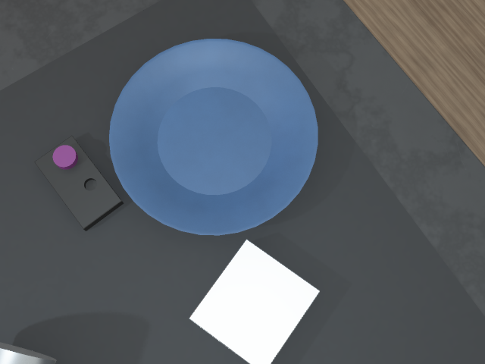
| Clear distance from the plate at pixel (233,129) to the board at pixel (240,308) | 8 mm |
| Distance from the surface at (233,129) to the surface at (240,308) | 151 mm |
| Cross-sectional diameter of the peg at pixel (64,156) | 19 mm |
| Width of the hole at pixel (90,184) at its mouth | 11 mm |
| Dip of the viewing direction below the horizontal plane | 74° |
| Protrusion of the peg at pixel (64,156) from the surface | 7 mm |
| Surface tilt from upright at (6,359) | 76° |
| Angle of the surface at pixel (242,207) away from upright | 62° |
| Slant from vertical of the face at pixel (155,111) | 65° |
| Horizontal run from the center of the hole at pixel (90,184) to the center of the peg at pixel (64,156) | 31 mm |
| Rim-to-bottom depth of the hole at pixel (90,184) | 5 mm |
